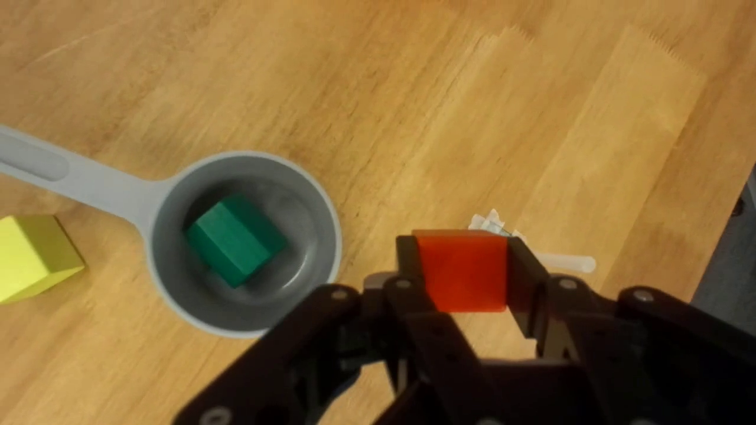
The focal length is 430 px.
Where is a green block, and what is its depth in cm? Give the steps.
Position in the image: (235, 239)
Edge pixels: (207, 209), (261, 267)
Span in the image = sqrt((261 - 207)**2 + (267 - 209)**2) = 79 px
True span ~ 3.9 cm
Depth = focal length * true span / span in the image = 430 * 3.9 / 79 = 21.2 cm
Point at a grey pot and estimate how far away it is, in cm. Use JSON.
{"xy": [302, 195], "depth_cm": 23.9}
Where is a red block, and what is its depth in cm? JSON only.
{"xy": [463, 274], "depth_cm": 16.1}
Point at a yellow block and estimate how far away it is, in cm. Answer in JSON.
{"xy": [35, 257], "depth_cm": 20.8}
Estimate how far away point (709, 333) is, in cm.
10.3
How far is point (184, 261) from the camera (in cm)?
22.3
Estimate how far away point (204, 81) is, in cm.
25.8
